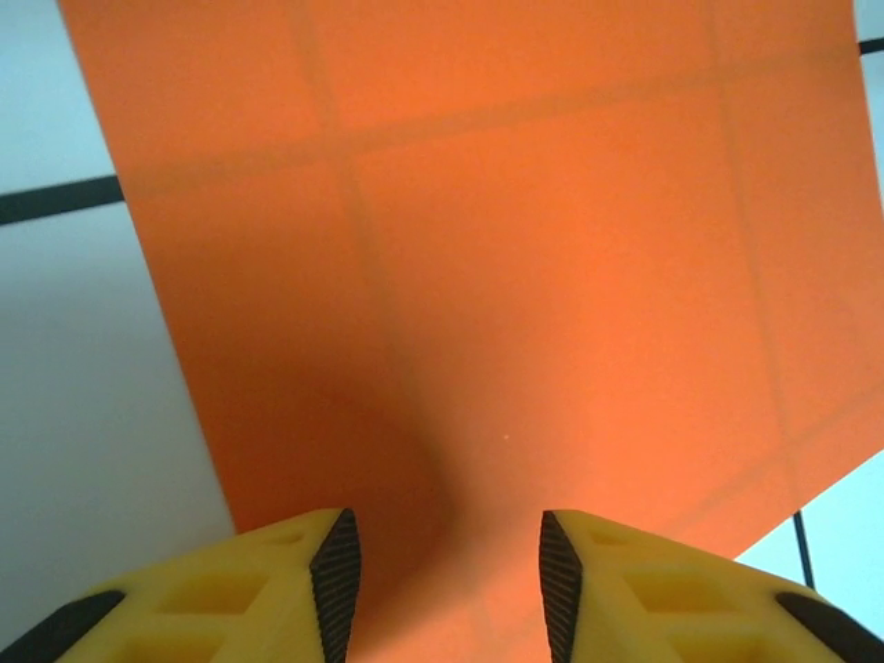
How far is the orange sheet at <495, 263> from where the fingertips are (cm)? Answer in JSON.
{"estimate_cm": 5.1}
